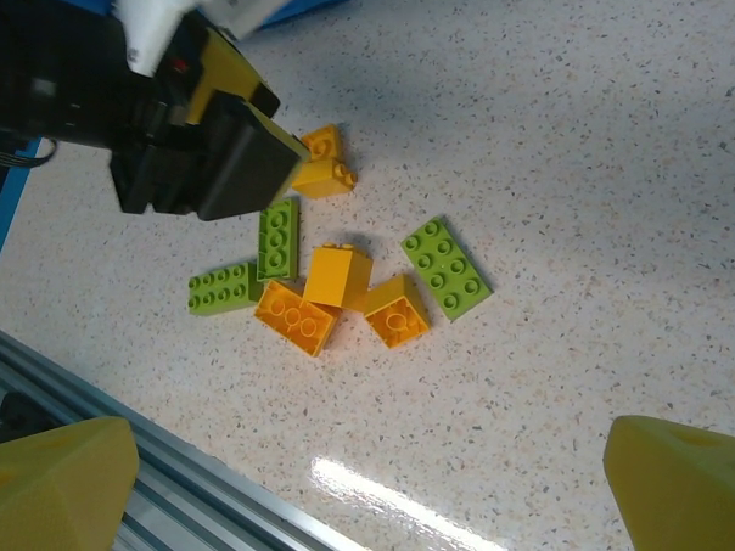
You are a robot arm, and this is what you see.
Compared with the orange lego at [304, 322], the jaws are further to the right in the image.
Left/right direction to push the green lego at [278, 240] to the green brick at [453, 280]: right.
